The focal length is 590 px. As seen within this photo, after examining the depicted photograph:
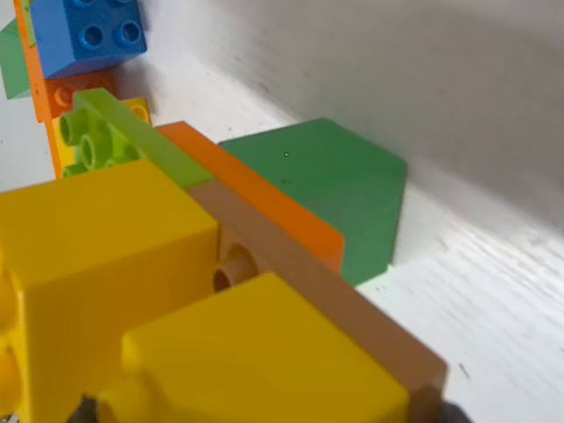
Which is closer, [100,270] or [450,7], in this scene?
[100,270]

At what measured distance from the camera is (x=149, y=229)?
0.10 metres

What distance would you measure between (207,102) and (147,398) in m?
0.14

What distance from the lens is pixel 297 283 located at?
9.6 cm

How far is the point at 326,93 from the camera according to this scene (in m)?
0.17

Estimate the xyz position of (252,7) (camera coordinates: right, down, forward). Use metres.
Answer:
(-0.009, -0.061, 0.180)

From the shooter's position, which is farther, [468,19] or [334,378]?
[468,19]

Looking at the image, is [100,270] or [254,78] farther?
[254,78]

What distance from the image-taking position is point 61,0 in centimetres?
21.4

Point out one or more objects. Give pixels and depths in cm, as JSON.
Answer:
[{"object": "brown plate", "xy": [322, 298], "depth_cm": 9.4}]

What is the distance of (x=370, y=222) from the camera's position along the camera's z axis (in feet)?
0.51

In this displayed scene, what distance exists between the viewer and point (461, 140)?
0.14m

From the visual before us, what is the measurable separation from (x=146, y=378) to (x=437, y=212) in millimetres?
94

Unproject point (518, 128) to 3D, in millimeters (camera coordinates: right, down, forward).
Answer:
(51, -18, 130)

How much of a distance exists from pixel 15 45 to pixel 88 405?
0.22 metres

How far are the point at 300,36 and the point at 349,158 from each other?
40 mm

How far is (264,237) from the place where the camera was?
0.342ft

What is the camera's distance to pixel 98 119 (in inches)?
5.63
